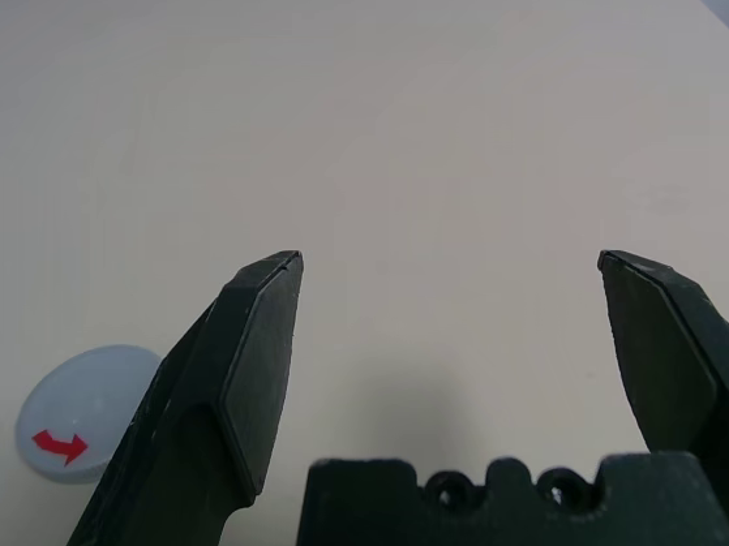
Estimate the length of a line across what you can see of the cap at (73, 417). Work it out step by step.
True size ~ 4.9 cm
Opposite edges: (45, 475), (110, 346)
Size in the image = sqrt((110 - 45)**2 + (475 - 346)**2) = 144 px
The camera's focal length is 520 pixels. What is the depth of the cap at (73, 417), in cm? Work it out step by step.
Depth = focal length * true size / size in the image = 520 * 4.9 / 144 = 17.7 cm
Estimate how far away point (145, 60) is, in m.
0.401
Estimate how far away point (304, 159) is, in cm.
30.1
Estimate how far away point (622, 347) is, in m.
0.111
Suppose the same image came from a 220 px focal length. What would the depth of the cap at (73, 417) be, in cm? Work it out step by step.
Depth = focal length * true size / size in the image = 220 * 4.9 / 144 = 7.5 cm
